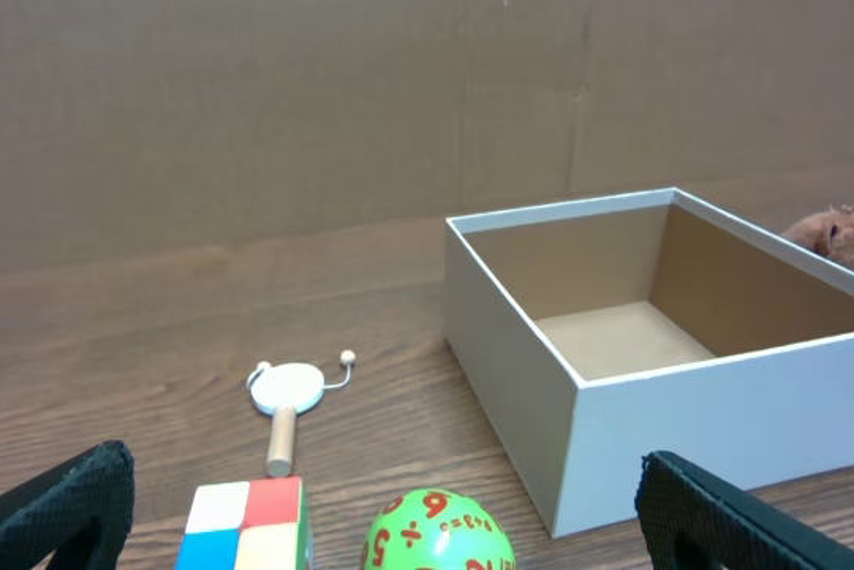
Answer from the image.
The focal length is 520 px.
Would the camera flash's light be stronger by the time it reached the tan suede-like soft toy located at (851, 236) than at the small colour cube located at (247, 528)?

No

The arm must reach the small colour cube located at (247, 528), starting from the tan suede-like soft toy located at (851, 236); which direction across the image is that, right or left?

Left

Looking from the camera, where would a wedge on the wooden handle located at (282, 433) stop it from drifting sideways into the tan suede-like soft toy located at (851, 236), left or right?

Right

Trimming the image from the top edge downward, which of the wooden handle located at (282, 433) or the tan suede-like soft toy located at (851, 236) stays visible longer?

The wooden handle

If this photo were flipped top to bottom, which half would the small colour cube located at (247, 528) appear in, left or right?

Left

